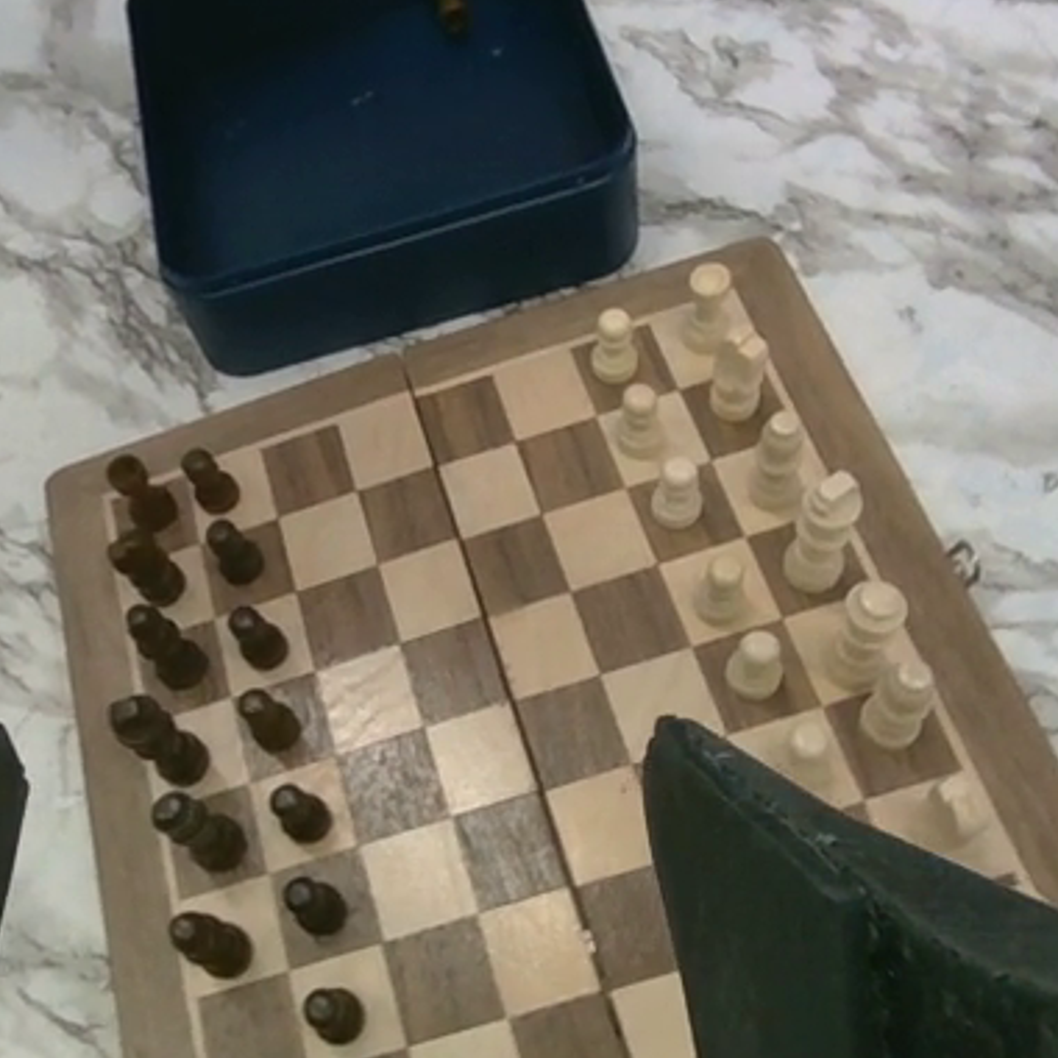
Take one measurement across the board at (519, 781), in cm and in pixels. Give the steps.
Real size ≈ 28.7 cm
Opposite edges: (107, 921), (985, 623)
Apparent size = √((985 - 107)² + (921 - 623)²) = 927 px
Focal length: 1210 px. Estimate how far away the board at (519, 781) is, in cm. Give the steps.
Distance from the camera = focal length × real size / apparent size = 1210 × 28.7 / 927 = 37.5 cm
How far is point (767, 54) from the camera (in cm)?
51.1
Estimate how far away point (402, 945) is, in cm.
36.0
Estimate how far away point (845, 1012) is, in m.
0.086
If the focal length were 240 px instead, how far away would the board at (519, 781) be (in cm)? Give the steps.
Distance from the camera = focal length × real size / apparent size = 240 × 28.7 / 927 = 7.4 cm
